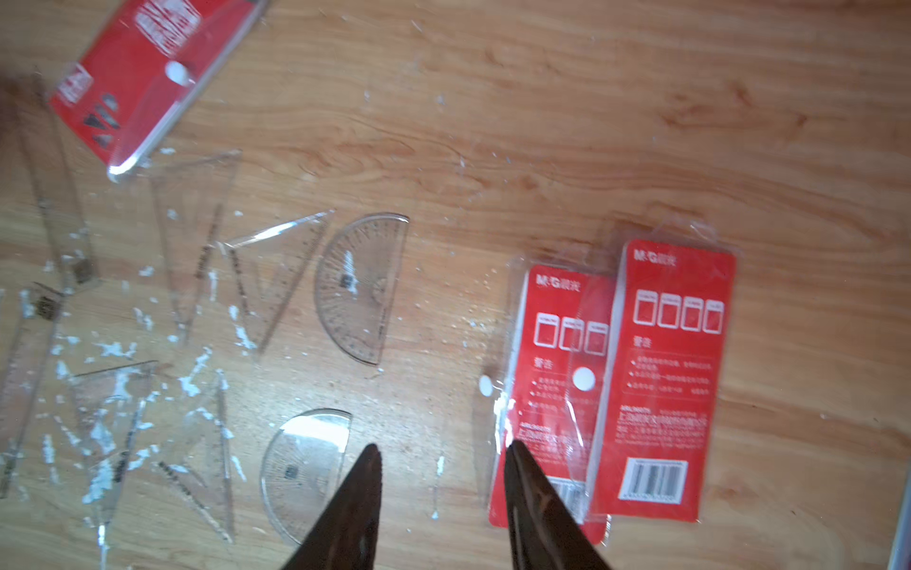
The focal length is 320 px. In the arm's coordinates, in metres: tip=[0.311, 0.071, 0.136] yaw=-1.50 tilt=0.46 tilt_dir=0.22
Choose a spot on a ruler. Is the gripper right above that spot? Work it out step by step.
Ruler: pixel (362, 258)
Going straight down, the gripper lands at: (460, 355)
Offset right in the image ≈ -0.069 m
Offset up in the image ≈ 0.062 m
Image right, in the arm's axes = (cos(yaw), sin(yaw)) = (cos(-1.50), sin(-1.50)) = (0.071, -0.997)
Image up, in the arm's axes = (-sin(yaw), cos(yaw)) = (0.997, 0.071)
Move = offset right · image right + offset up · image up = -0.069 · (0.071, -0.997) + 0.062 · (0.997, 0.071) = (0.057, 0.073) m
New position = tip + move = (0.311, 0.071) + (0.057, 0.073) = (0.368, 0.144) m
Length of the move = √(0.057² + 0.073²) = 0.093 m
Lined up (within 0.02 m)? 0.093 ≥ 0.02, so no
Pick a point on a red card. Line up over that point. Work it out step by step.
Red card: pixel (558, 359)
Going straight down, the gripper lands at: (460, 355)
Offset right in the image ≈ 0.062 m
Offset up in the image ≈ 0.003 m
Image right, in the arm's axes = (cos(yaw), sin(yaw)) = (cos(-1.50), sin(-1.50)) = (0.071, -0.997)
Image up, in the arm's axes = (-sin(yaw), cos(yaw)) = (0.997, 0.071)
Move = offset right · image right + offset up · image up = 0.062 · (0.071, -0.997) + 0.003 · (0.997, 0.071) = (0.007, -0.062) m
New position = tip + move = (0.311, 0.071) + (0.007, -0.062) = (0.318, 0.009) m
Length of the move = √(0.007² + (-0.062)²) = 0.062 m
Already lined up (within 0.02 m)? 0.062 ≥ 0.02, so no
